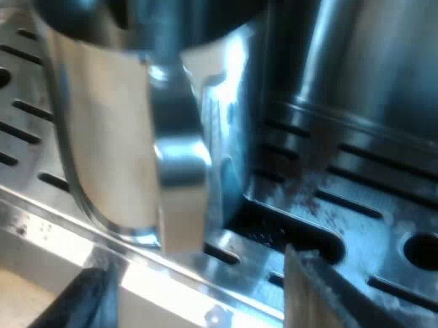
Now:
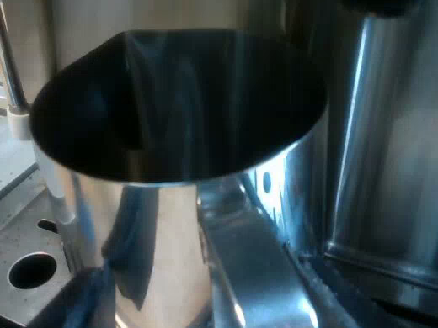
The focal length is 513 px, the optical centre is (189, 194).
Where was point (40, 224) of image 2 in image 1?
out of view
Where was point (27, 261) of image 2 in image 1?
out of view
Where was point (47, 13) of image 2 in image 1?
out of view
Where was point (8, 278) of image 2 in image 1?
out of view
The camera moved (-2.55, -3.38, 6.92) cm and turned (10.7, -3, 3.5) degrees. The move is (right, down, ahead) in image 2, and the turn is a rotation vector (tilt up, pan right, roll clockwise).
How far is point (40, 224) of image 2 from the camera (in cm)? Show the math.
Match in image 1: out of view, so can't triangulate
Estimated depth ≈ 23.5 cm
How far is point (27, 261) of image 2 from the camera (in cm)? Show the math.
Match in image 1: out of view, so can't triangulate
Estimated depth ≈ 21.8 cm
